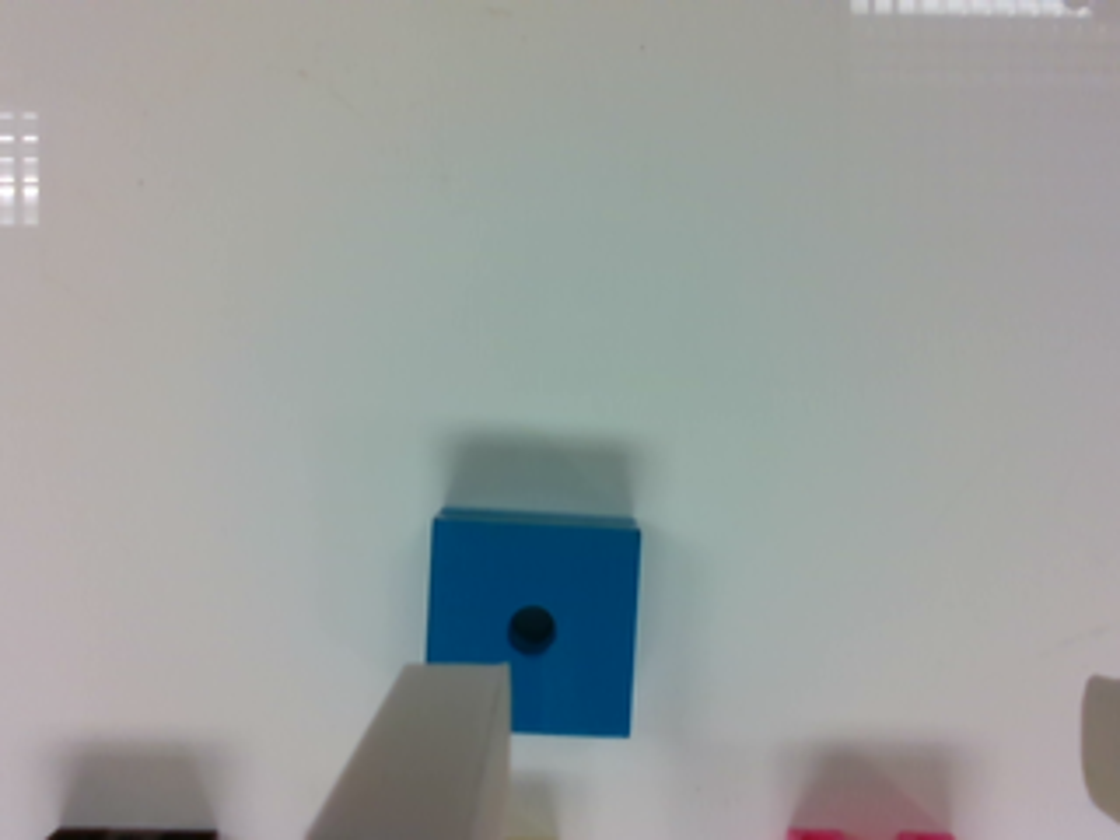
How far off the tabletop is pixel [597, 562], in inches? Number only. 1.1
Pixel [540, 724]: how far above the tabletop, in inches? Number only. 1.1
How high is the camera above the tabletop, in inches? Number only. 14.9
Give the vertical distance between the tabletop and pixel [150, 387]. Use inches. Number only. 0.0
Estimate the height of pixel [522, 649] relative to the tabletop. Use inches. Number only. 1.0
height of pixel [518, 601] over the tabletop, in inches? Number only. 1.1
